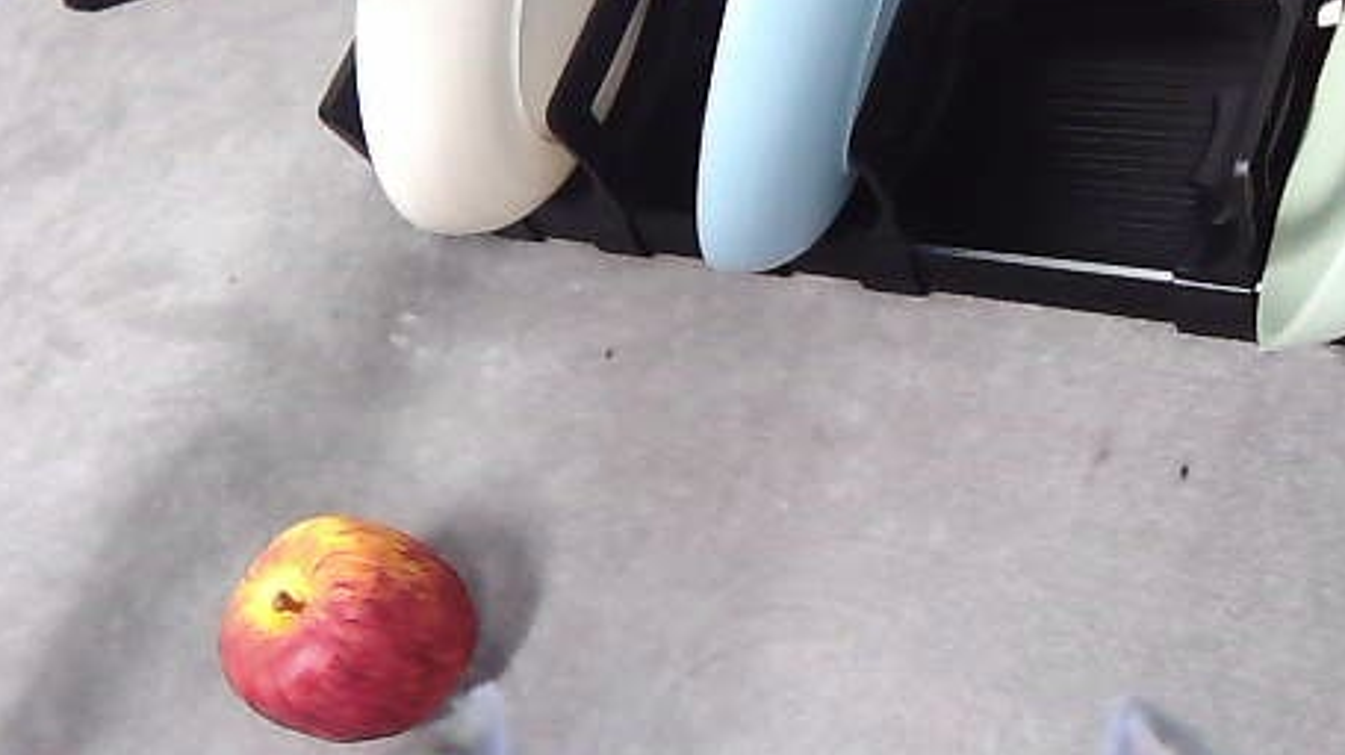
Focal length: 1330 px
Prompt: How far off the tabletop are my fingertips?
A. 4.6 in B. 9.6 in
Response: B.

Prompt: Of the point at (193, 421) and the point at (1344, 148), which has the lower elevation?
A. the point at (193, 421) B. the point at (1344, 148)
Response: A.

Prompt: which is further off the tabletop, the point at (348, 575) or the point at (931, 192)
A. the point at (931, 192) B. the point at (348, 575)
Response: B.

